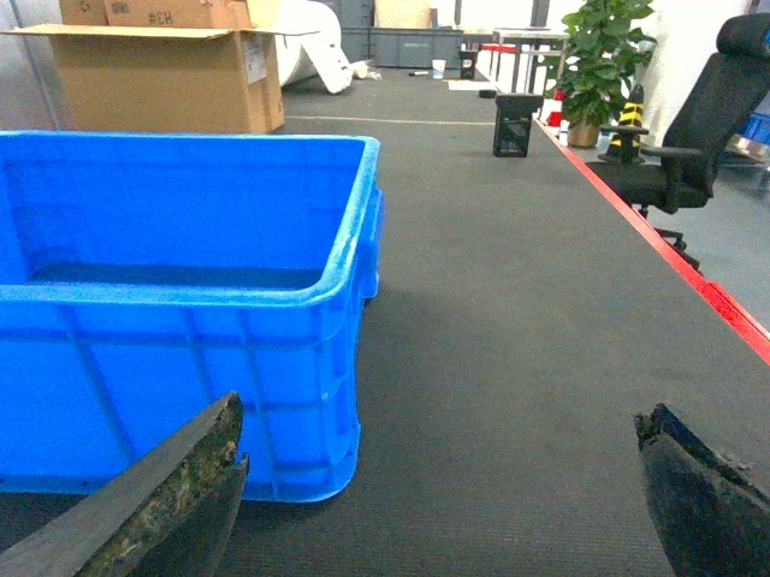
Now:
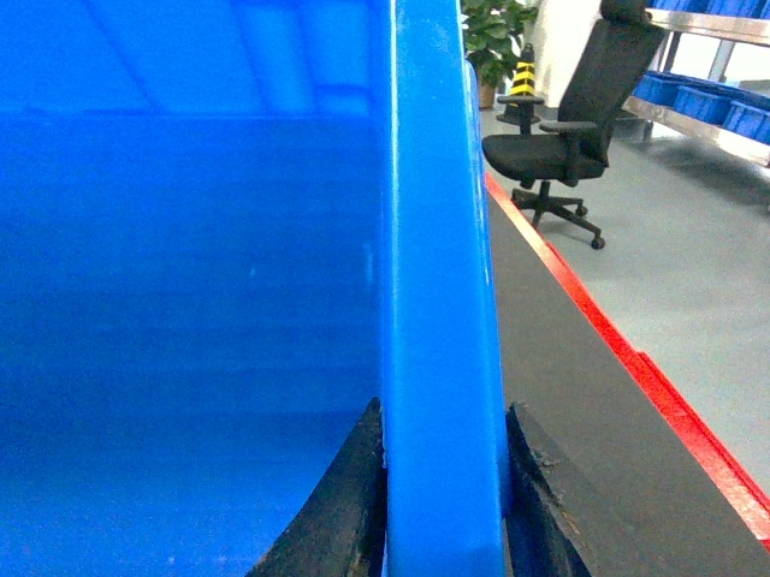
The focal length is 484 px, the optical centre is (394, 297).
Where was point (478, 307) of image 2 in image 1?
moved
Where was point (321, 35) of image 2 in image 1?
out of view
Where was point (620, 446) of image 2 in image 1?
[674, 335]
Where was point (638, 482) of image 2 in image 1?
[687, 357]
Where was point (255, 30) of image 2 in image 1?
out of view
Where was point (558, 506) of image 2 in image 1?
on the gripper
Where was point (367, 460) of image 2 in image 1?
on the gripper
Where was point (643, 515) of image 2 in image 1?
[687, 376]
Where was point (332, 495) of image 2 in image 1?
on the gripper
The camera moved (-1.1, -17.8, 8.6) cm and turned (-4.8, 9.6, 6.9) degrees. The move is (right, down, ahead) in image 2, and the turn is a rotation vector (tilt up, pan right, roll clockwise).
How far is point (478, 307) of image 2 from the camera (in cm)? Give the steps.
Same point in image 1: it moved, so can't triangulate
Estimated depth ~ 7.7 cm
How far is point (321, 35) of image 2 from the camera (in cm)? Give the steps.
Same point in image 1: out of view, so can't triangulate
Estimated depth ~ 21.4 cm
